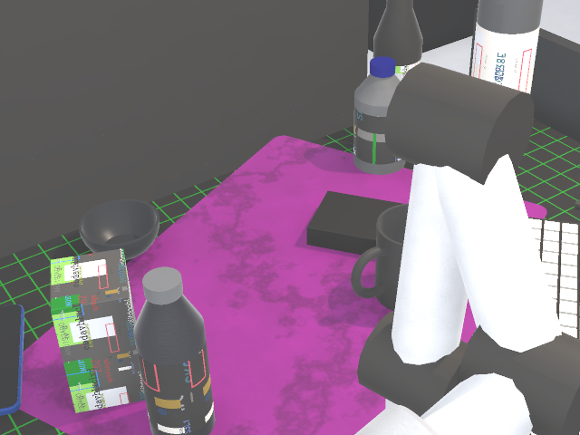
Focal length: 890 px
* **the bottle at (x=173, y=358) depth (from camera) (m):** 0.689
* **point-to-point distance the spot at pixel (x=453, y=226)–the bottle at (x=173, y=358) (m):** 0.293
* **depth of the bowl at (x=120, y=227) (m):** 0.997
* **camera range to the box at (x=96, y=329) (m):** 0.735
* **the spot at pixel (x=453, y=226) distance to camera (m):** 0.484
